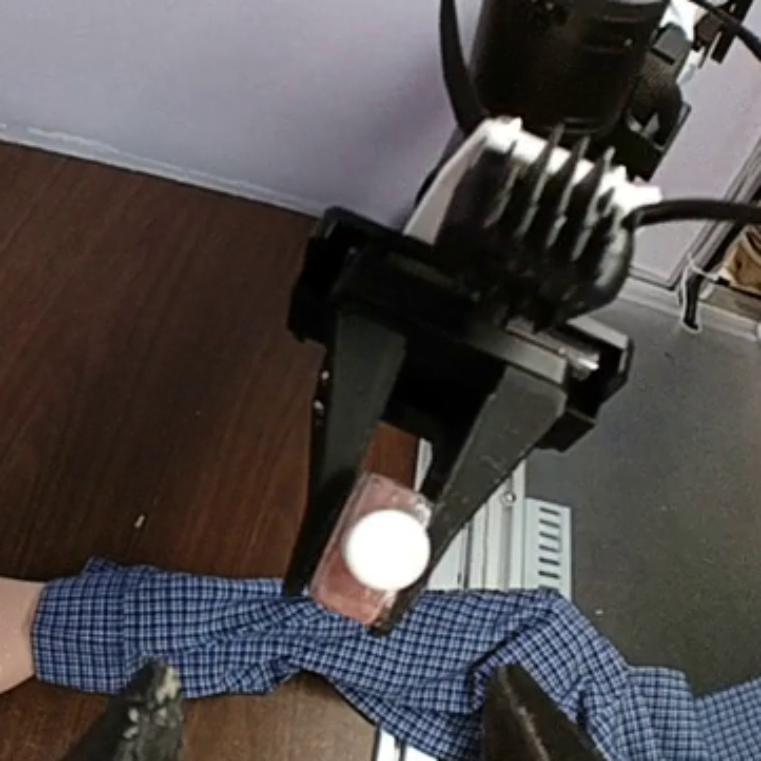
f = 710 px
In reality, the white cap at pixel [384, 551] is 19 millimeters wide.
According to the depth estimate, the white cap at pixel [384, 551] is 148 millimeters from the camera.
